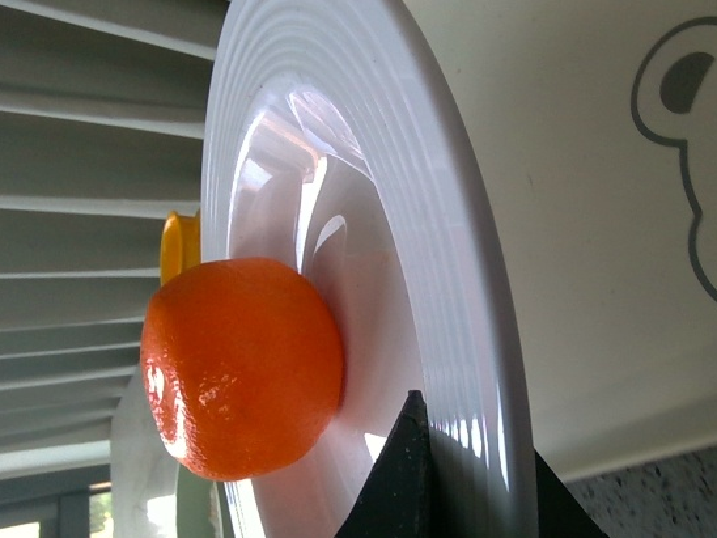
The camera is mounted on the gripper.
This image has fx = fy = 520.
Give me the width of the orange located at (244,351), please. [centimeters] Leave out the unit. 6.0
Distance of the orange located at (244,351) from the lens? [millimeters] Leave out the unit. 146
